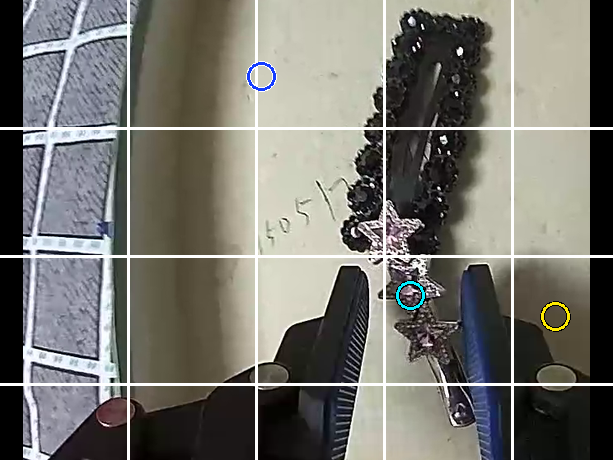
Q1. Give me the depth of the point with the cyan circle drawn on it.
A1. 5.3 inches

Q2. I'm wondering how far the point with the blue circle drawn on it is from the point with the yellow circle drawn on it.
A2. 4.8 inches

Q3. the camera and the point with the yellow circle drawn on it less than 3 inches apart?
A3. no

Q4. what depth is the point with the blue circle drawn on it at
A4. 6.6 inches

